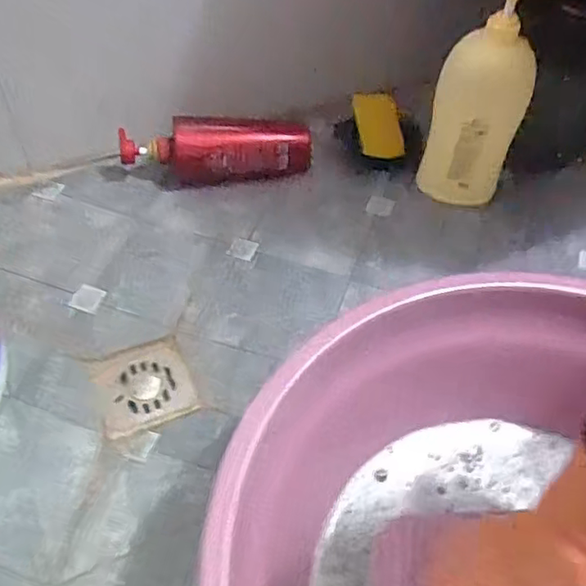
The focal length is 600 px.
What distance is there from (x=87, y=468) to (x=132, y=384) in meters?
0.105

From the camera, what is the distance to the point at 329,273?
75.8cm

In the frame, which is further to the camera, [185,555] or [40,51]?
[40,51]

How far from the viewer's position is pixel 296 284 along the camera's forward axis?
74.5 centimetres

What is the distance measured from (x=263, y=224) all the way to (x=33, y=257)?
0.295 m

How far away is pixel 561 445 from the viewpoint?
587mm

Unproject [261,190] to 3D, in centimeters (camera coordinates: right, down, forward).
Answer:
(-4.4, -14.2, 83.6)

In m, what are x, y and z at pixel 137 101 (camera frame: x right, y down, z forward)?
(-0.230, -0.283, 0.894)

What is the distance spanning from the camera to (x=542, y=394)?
0.583 m

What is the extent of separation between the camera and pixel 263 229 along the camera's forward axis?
788 millimetres

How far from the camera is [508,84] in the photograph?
2.332ft

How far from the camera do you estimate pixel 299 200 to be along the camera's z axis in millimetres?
830

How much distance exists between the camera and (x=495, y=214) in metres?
0.835

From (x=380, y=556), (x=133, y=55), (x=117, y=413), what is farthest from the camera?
(x=133, y=55)

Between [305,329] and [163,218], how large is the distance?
26.1 centimetres

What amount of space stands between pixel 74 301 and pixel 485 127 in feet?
1.796

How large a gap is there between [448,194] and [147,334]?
0.443m

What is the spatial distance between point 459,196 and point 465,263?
0.104 metres

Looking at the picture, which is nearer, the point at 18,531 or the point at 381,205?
the point at 18,531

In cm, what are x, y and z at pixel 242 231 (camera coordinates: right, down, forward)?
(-6.6, -8.1, 78.8)

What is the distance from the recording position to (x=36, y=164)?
0.860 metres

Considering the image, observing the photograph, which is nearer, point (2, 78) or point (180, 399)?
point (180, 399)

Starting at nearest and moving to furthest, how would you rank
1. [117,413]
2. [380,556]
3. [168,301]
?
[380,556] → [117,413] → [168,301]
